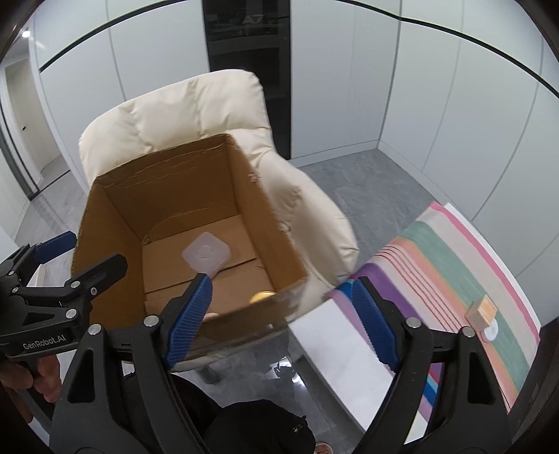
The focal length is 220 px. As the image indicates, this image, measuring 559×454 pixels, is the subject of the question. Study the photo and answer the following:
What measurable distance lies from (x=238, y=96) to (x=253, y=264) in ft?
1.306

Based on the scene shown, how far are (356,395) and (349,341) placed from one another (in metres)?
0.095

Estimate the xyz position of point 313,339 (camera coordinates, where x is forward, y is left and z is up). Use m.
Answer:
(0.296, -0.053, -0.185)

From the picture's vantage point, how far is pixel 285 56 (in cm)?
76.8

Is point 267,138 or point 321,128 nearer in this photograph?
point 267,138

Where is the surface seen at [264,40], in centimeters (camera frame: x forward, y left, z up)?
(67.7, 6.7, 76.9)

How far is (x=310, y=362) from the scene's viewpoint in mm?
279

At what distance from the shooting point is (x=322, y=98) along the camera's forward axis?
1.014 metres

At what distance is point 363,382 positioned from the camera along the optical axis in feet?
0.793

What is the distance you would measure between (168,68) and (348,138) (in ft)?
3.744

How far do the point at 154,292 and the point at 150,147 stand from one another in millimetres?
354

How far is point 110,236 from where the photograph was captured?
30.1 centimetres

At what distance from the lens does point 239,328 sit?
0.730 feet

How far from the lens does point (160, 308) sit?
35.2 cm

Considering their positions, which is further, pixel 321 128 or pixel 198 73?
pixel 321 128

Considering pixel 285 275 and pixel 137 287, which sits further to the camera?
pixel 137 287

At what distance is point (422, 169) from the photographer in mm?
1160

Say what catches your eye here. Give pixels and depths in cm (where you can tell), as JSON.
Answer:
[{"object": "small wooden block", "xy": [483, 309]}, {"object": "white disc", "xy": [490, 330]}, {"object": "striped mat", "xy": [454, 265], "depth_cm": 35.5}]
